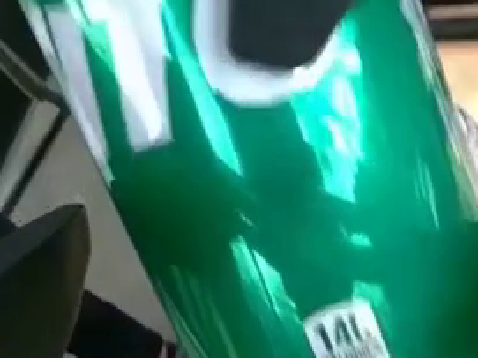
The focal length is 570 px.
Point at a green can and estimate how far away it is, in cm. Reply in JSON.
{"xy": [288, 175], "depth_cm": 8.3}
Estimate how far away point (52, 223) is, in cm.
9.3
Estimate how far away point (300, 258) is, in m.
0.085
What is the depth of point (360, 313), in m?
0.087
